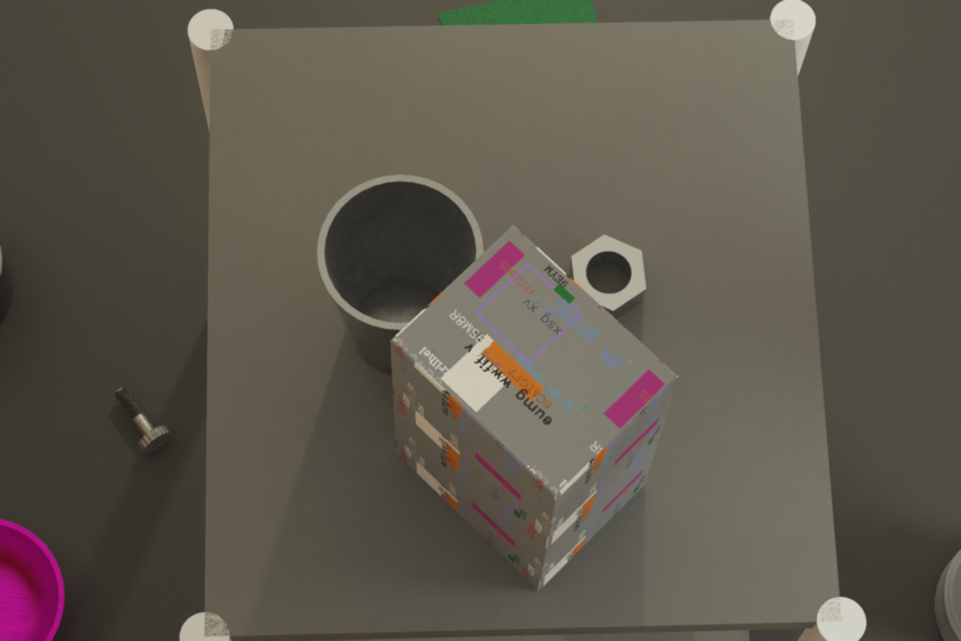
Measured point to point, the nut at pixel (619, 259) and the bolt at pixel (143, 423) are 0.40 metres apart.
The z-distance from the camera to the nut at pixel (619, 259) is 1.09 metres.
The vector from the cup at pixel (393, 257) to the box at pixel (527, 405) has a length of 0.18 metres.
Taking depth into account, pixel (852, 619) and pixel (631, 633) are 0.31 metres apart.
